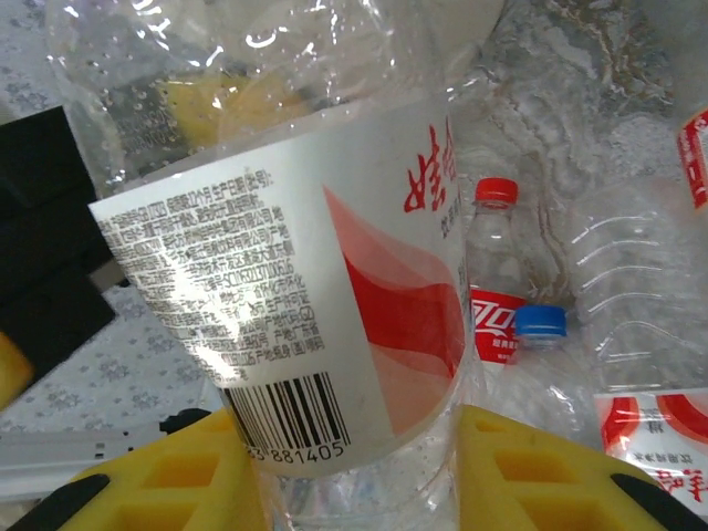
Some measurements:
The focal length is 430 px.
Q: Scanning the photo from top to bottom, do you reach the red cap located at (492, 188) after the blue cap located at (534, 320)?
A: no
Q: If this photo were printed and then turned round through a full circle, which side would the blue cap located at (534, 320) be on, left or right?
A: right
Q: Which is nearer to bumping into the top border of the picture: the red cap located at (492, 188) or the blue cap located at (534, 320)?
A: the red cap
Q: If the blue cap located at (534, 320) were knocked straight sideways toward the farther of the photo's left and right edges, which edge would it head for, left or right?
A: left
